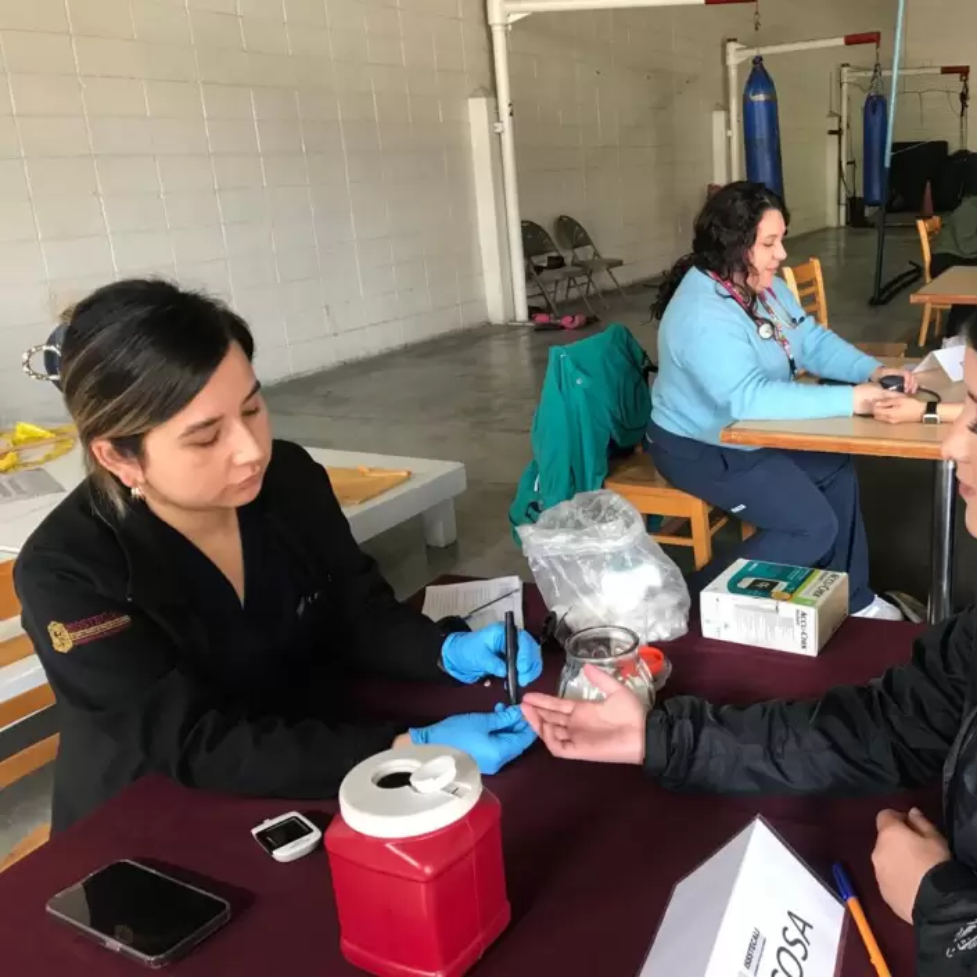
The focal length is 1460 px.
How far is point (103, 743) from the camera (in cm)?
145.8
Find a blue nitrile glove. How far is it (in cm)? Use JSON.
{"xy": [482, 736], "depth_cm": 136.0}
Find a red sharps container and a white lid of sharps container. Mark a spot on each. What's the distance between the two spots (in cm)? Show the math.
Red sharps container: at (417, 865), depth ≈ 105.1 cm
White lid of sharps container: at (412, 793), depth ≈ 107.0 cm
Difference across the image ≈ 4.8 cm
Depth difference = 107.0 − 105.1 = 1.9 cm
Distance = √(difference across the image² + depth difference²) = √(4.8² + 1.9²) = 5.2 cm
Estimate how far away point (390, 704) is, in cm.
154.3
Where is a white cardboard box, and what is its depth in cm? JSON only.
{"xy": [775, 606], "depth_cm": 156.7}
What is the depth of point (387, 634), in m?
1.61
